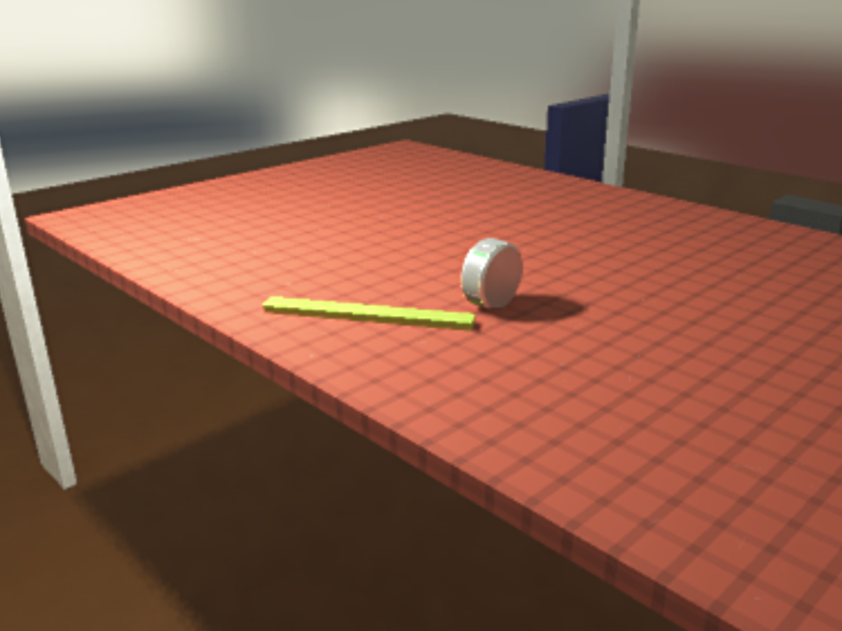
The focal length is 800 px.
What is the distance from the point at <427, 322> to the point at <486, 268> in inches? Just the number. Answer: 3.7
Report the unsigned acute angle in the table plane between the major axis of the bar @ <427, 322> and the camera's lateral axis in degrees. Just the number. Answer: 13
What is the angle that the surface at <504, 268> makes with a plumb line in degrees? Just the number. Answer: 0
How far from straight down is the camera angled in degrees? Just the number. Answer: 66
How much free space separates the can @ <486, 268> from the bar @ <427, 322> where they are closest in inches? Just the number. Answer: 0.7
